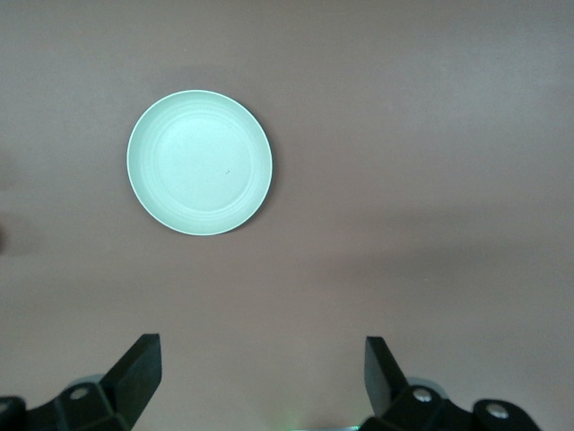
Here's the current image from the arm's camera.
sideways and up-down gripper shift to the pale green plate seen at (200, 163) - 13.0cm to the left and 9.9cm up
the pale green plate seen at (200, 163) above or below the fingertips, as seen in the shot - above
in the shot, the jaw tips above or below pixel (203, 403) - above
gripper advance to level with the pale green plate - 41.7cm
